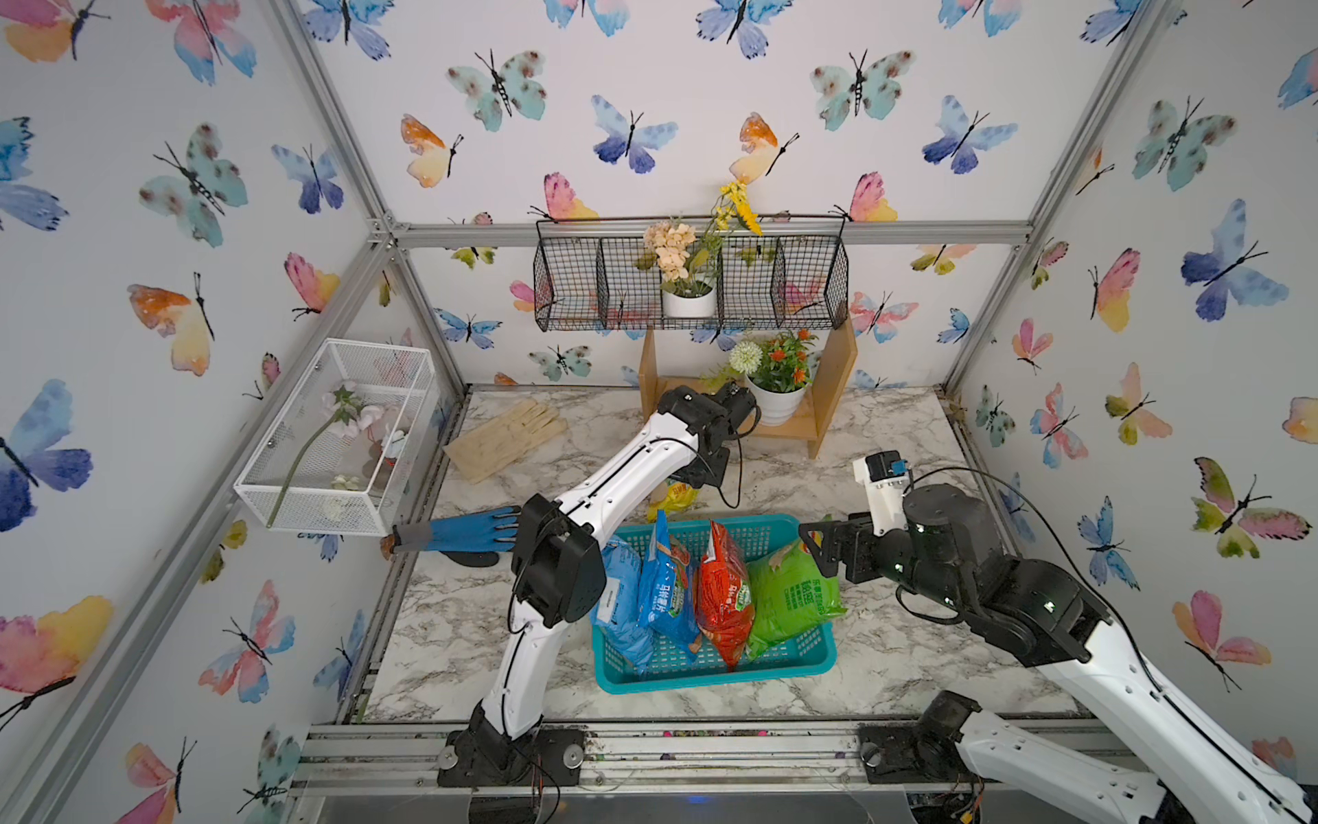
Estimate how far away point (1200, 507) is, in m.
0.66
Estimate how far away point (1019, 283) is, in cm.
101.3
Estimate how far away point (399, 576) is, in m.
0.99
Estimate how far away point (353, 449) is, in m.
0.74
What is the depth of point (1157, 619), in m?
0.70
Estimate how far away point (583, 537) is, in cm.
51.6
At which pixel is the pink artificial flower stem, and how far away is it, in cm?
(349, 414), 76.1 cm
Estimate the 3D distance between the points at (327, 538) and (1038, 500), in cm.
123.8
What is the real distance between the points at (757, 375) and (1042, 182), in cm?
59.2
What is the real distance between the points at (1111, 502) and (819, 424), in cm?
48.0
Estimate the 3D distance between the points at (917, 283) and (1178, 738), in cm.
84.7
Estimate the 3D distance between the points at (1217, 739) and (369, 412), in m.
0.98
